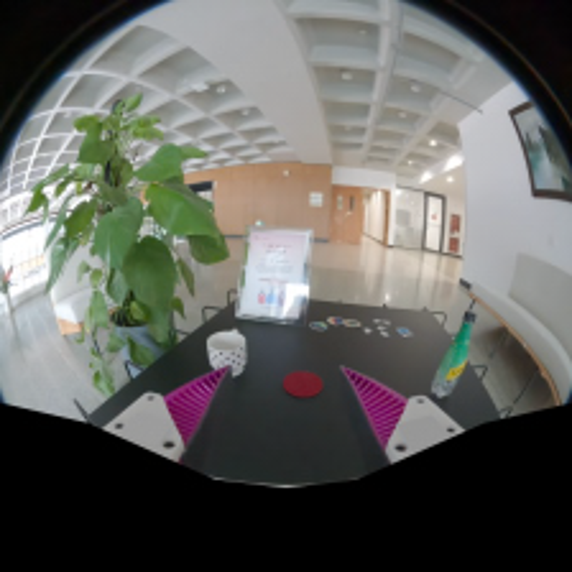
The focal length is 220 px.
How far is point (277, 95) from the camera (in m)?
2.503
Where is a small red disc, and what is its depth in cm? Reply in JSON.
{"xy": [305, 386], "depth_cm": 45.1}
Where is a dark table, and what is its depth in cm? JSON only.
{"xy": [282, 435], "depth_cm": 32.3}
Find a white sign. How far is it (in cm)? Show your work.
Location: (277, 269)
Edges: (272, 319), (276, 230)
Span in the image = √((276 − 272)² + (319 − 230)²) = 89 px
Real span ≈ 31.3 cm
Distance from the camera = focal length × real span ÷ span in the image = 220 × 31.3 ÷ 89 = 77.4 cm
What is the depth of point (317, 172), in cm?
699.4
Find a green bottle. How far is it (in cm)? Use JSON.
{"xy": [460, 356], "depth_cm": 33.8}
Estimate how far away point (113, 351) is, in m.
0.580
